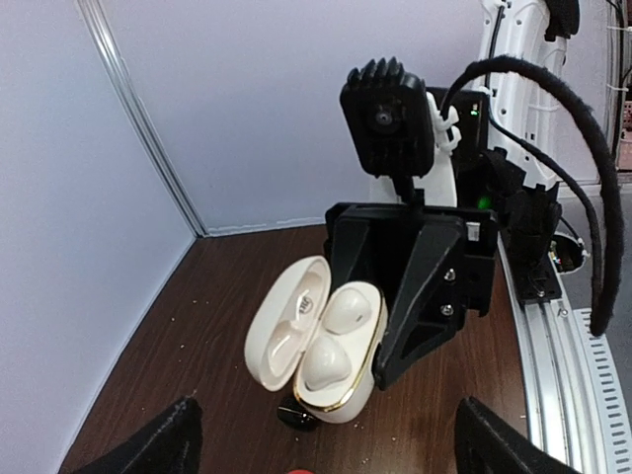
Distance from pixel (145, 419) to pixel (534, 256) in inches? That's roughly 26.0 inches.
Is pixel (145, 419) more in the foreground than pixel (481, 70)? No
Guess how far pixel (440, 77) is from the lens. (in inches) Roughly 20.6 inches from the viewpoint.
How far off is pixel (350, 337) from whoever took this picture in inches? Roughly 4.3 inches from the viewpoint.
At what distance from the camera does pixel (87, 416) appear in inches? Close to 18.2 inches.
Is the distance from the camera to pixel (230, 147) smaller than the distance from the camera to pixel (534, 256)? No
